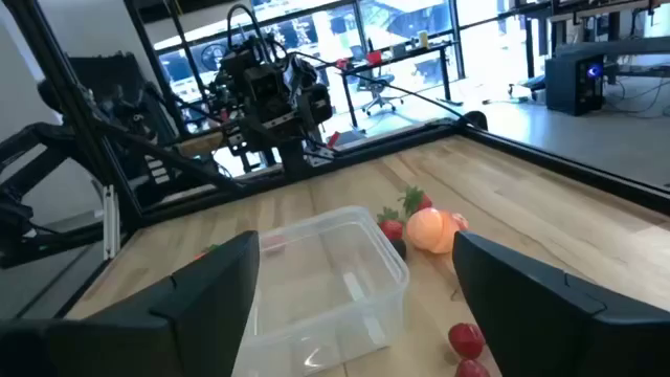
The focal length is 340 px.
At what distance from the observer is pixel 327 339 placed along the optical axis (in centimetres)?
26.4

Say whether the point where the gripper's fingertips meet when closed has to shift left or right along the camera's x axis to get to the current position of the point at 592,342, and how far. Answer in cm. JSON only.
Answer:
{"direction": "right", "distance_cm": 3.4}

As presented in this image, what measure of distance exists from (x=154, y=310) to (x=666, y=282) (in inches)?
15.71

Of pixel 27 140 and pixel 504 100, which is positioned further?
pixel 504 100

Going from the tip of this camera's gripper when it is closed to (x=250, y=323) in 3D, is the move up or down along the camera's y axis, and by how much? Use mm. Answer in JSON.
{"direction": "down", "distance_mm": 124}

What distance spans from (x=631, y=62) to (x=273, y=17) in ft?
13.065

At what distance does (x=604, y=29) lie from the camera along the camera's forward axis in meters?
3.676

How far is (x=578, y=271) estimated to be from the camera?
0.330 m

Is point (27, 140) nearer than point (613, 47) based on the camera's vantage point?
Yes

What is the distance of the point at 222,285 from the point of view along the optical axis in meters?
0.078

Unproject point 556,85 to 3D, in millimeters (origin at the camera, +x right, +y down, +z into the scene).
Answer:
(2357, -1090, 3554)

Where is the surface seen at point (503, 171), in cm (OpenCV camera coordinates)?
(27.7, -2.8, 55.2)

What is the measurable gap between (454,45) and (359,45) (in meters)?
1.231

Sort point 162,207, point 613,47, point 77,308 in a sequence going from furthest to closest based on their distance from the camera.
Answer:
point 613,47 → point 162,207 → point 77,308

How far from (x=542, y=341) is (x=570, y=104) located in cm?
425.7

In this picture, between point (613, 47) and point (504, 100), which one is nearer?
point (613, 47)

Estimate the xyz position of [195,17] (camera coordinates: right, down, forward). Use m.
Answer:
(-1.539, -1.908, 3.755)

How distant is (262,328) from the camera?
1.146 feet

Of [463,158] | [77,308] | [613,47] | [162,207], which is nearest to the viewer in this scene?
[77,308]

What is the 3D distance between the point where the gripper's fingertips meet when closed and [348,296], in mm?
275

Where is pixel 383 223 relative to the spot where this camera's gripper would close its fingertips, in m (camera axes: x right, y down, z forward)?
(0.055, 0.027, 0.332)

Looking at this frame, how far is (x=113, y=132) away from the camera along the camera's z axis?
0.664 m

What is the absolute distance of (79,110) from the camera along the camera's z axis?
0.623 meters

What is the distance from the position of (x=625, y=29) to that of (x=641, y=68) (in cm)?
56.6

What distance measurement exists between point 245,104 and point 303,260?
287 millimetres

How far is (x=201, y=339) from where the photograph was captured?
2.69 inches

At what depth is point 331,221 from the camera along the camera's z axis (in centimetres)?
40.4
